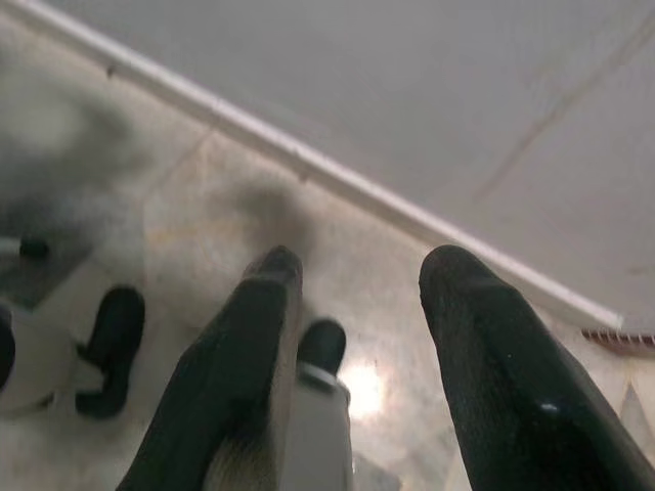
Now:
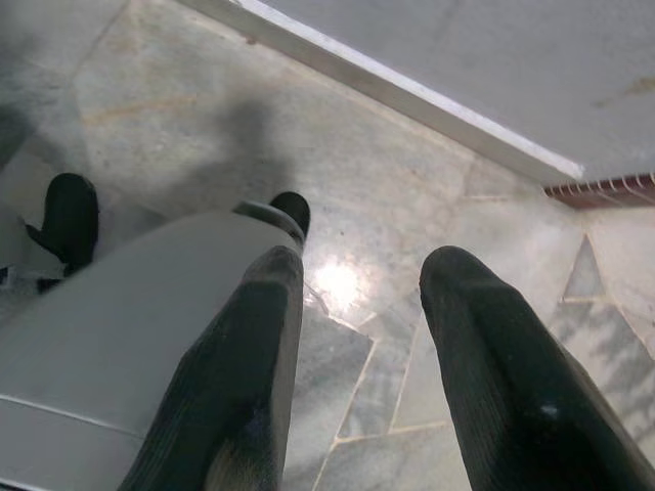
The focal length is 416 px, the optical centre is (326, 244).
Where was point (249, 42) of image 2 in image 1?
[300, 179]
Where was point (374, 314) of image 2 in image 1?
[405, 452]
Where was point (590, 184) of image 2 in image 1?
[630, 337]
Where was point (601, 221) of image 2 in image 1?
[645, 369]
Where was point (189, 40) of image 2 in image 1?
[248, 175]
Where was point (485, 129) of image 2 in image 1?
[520, 274]
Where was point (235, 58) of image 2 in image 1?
[287, 192]
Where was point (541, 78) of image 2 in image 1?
[576, 243]
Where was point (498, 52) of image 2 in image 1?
[534, 219]
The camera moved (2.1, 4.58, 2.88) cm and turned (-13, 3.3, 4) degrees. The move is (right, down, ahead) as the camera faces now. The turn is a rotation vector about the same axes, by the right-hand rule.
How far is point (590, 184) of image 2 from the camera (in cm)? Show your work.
Same point in image 1: (630, 337)
Lens distortion: small
Without the rotation = (630, 337) rotated by (13, -3.3, -4) degrees = (592, 220)
Shift in y = 220 − 184 = 36 px
Pixels from centre = 220 − 244 = -24 px
Depth = (focal length × move down − pixels from centre × move ahead) ÷ shift = (416 × 4.58 − (-24) × 2.88) ÷ 36 = (1905.28 − (-69.12)) ÷ 36 = 1974.4 ÷ 36 = 54.8 cm
